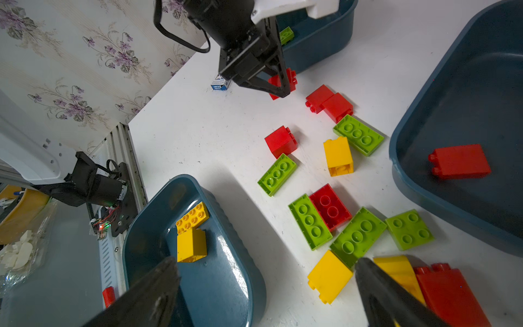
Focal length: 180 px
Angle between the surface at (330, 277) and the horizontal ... 1°
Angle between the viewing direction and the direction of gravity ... 36°
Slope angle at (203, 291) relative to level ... 0°
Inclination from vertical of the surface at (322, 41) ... 12°
